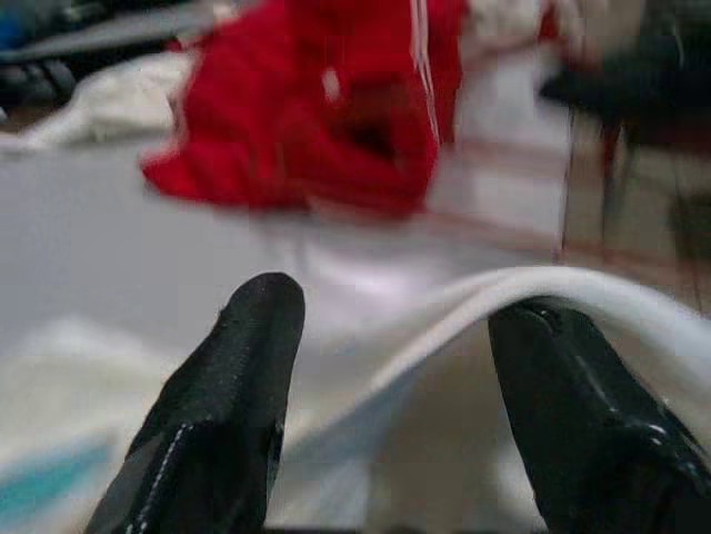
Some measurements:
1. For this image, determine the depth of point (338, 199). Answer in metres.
0.29 m
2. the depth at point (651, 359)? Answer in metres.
0.08 m
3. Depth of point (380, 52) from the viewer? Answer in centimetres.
29 cm
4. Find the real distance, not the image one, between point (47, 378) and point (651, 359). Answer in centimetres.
28 cm
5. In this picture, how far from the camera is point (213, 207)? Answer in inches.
13 in
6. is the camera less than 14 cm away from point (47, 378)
no
